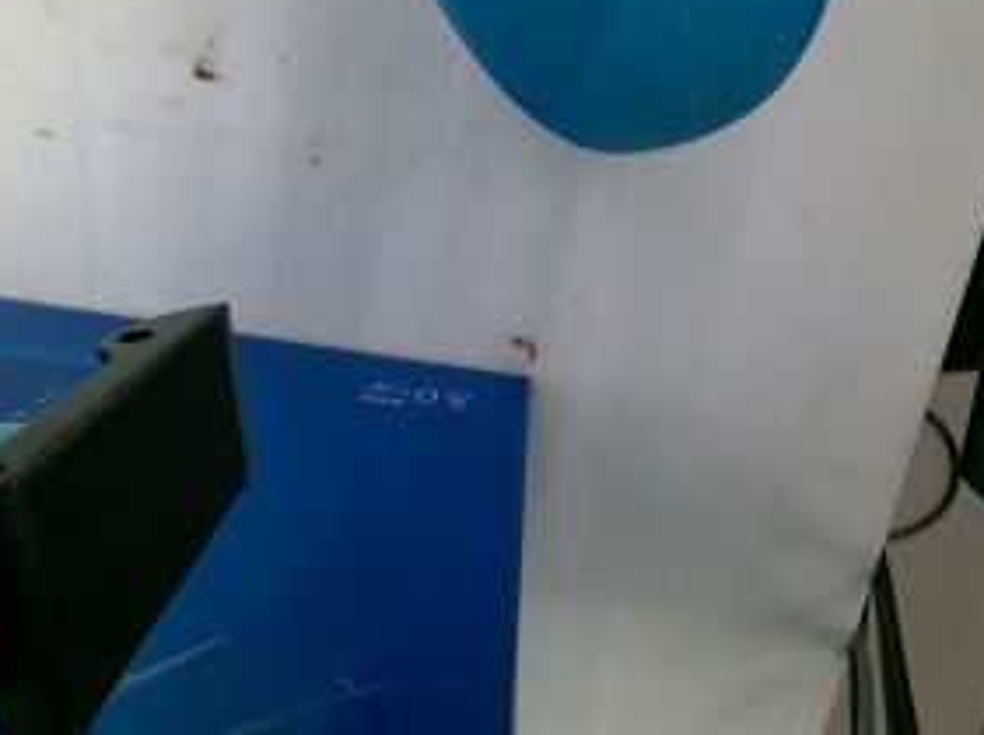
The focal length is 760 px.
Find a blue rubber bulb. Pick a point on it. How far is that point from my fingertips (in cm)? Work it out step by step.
Where the fingertips would meet: at (600, 365), depth ≈ 11.4 cm
Blue rubber bulb: at (632, 5), depth ≈ 8.1 cm
Ahead = object depth − fingertip depth = 8.1 − 11.4 = -3.3 cm
Right of the fingertips ≈ 0.1 cm
Down from the fingertips ≈ -4.1 cm
Distance = √(ahead² + right² + down²) = √((-3.3)² + 0.1² + (-4.1)²) = 5.3 cm
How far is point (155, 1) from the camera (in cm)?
23.4
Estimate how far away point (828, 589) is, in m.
0.294
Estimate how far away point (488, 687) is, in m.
0.138
